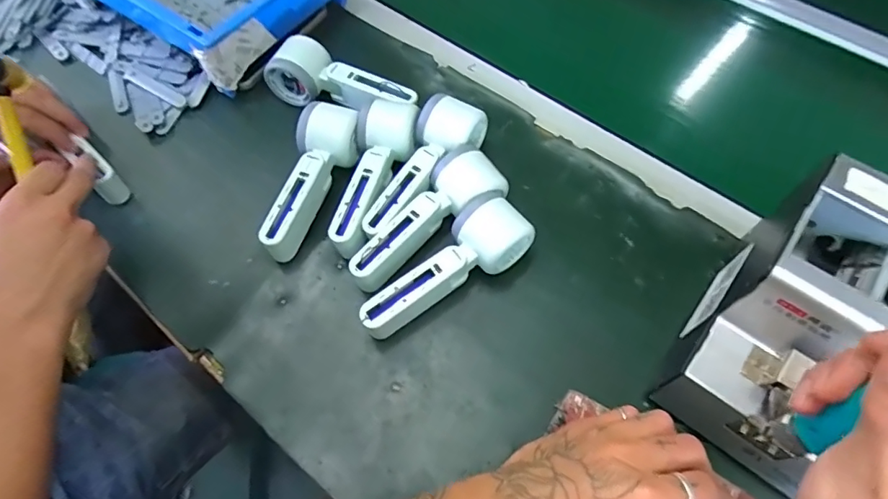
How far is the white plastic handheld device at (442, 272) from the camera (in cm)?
44.4
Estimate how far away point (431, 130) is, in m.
0.459
